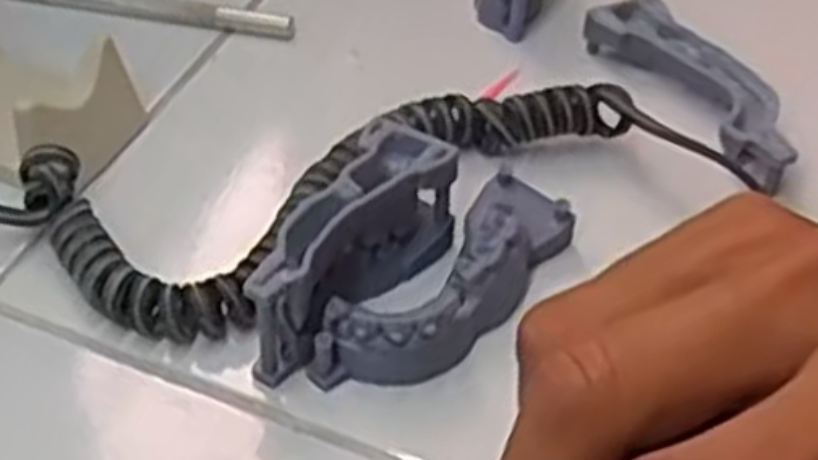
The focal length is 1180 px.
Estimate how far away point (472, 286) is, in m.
0.309
